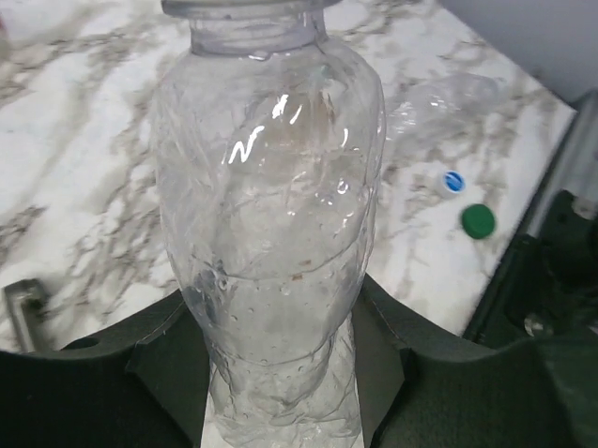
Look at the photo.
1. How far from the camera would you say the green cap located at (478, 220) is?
approx. 41.4 centimetres
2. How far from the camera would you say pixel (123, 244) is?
approx. 32.3 centimetres
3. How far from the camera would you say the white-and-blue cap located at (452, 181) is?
approx. 41.6 centimetres
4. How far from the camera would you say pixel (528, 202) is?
approx. 45.4 centimetres
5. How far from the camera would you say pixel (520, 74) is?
approx. 53.4 centimetres
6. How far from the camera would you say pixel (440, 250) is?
approx. 40.0 centimetres
